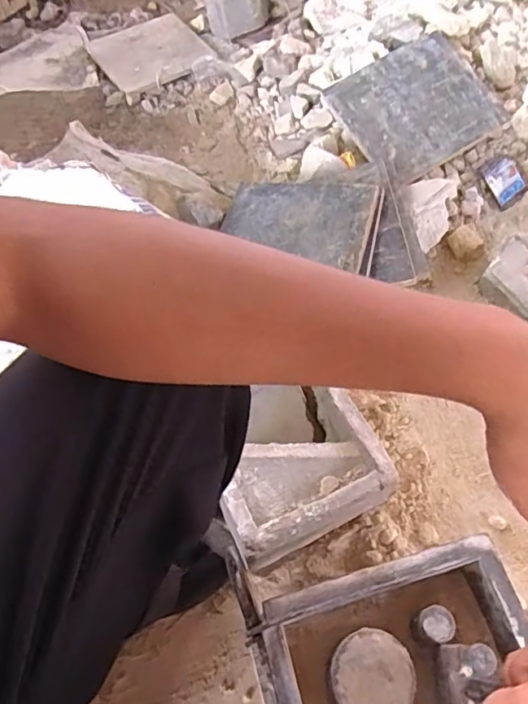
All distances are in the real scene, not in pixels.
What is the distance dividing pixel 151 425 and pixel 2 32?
1.432m

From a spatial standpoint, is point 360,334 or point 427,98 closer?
point 360,334

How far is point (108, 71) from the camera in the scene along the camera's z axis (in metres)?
1.219

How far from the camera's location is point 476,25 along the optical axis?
3.559 feet

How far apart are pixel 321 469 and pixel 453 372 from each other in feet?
1.343

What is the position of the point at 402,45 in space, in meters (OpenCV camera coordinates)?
(0.272, -0.600, 0.993)

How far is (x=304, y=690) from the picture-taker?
0.507 metres

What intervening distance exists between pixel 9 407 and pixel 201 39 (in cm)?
122.3

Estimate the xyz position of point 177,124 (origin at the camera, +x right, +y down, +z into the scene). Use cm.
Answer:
(-18.6, -49.5, 113.0)

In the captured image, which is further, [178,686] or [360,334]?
[178,686]

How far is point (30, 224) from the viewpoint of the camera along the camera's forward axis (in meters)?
0.233

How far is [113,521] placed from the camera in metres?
0.289

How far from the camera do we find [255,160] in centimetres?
103.4

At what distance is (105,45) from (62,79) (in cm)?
15.4

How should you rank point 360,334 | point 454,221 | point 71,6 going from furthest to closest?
point 71,6 → point 454,221 → point 360,334

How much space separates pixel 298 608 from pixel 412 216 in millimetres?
616

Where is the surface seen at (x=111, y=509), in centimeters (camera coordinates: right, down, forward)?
(-8.3, 8.6, 29.0)

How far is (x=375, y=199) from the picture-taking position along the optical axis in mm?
799

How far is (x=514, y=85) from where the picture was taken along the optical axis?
3.406 ft

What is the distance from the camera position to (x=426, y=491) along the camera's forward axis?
673 millimetres

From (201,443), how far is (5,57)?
4.482 ft

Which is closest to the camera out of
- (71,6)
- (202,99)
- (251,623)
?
(251,623)

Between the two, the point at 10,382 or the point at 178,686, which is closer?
the point at 10,382
